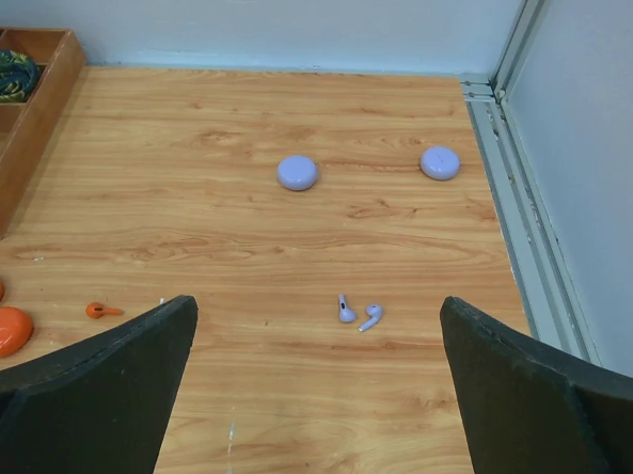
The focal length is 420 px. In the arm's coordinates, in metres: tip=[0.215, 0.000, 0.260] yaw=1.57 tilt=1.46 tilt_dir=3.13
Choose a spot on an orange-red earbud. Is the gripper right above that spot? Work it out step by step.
Orange-red earbud: pixel (95, 310)
Going straight down, the gripper lands at: (314, 439)
Gap right in the image ~ -0.218 m
Gap up in the image ~ 0.114 m
Image right, in the arm's axes = (cos(yaw), sin(yaw)) = (cos(1.57), sin(1.57)) = (0.001, 1.000)
Image up, in the arm's axes = (-sin(yaw), cos(yaw)) = (-1.000, 0.001)
Move = gap right * image right + gap up * image up = -0.218 * (0.001, 1.000) + 0.114 * (-1.000, 0.001) = (-0.114, -0.218) m
Goal = tip + move = (0.215, 0.000) + (-0.114, -0.218) = (0.101, -0.218) m
Distance to move = sqrt((-0.114)**2 + (-0.218)**2) = 0.246 m
Lined up (within 0.02 m)? 0.246 >= 0.02, so no
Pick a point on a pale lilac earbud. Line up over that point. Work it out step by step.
Pale lilac earbud: pixel (375, 310)
Going straight down, the gripper lands at: (314, 439)
Gap right in the image ~ 0.059 m
Gap up in the image ~ 0.122 m
Image right, in the arm's axes = (cos(yaw), sin(yaw)) = (cos(1.57), sin(1.57)) = (0.001, 1.000)
Image up, in the arm's axes = (-sin(yaw), cos(yaw)) = (-1.000, 0.001)
Move = gap right * image right + gap up * image up = 0.059 * (0.001, 1.000) + 0.122 * (-1.000, 0.001) = (-0.122, 0.059) m
Goal = tip + move = (0.215, 0.000) + (-0.122, 0.059) = (0.093, 0.059) m
Distance to move = sqrt((-0.122)**2 + 0.059**2) = 0.136 m
Lined up already (within 0.02 m)? 0.136 >= 0.02, so no
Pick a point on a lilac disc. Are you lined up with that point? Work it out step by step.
Lilac disc: pixel (297, 171)
Going straight down, the gripper lands at: (314, 439)
Gap right in the image ~ -0.028 m
Gap up in the image ~ 0.299 m
Image right, in the arm's axes = (cos(yaw), sin(yaw)) = (cos(1.57), sin(1.57)) = (0.001, 1.000)
Image up, in the arm's axes = (-sin(yaw), cos(yaw)) = (-1.000, 0.001)
Move = gap right * image right + gap up * image up = -0.028 * (0.001, 1.000) + 0.299 * (-1.000, 0.001) = (-0.299, -0.028) m
Goal = tip + move = (0.215, 0.000) + (-0.299, -0.028) = (-0.084, -0.028) m
Distance to move = sqrt((-0.299)**2 + (-0.028)**2) = 0.300 m
Lined up (within 0.02 m)? 0.300 >= 0.02, so no
